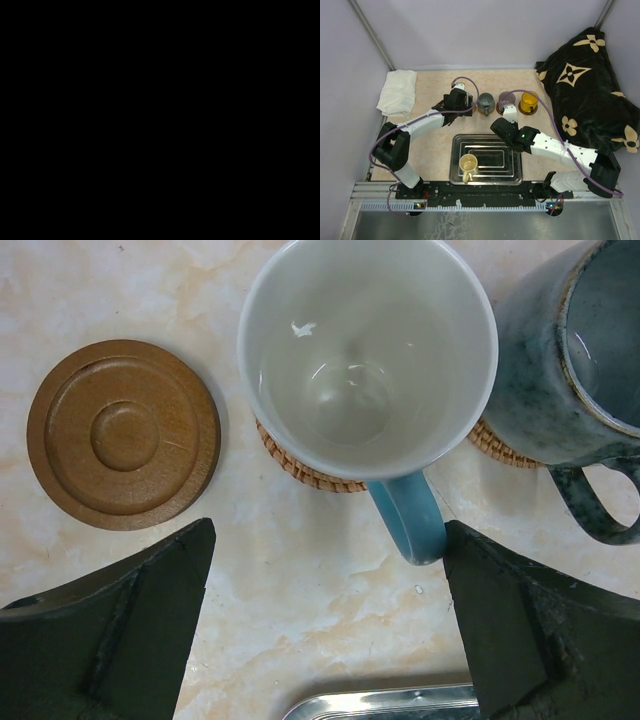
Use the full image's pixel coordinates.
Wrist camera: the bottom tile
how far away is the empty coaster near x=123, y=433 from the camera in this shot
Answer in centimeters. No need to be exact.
23 cm

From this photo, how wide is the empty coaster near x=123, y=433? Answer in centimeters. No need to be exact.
11 cm

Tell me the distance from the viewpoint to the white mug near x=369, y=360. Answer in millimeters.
207 mm

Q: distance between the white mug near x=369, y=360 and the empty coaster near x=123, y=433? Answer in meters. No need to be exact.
0.15 m

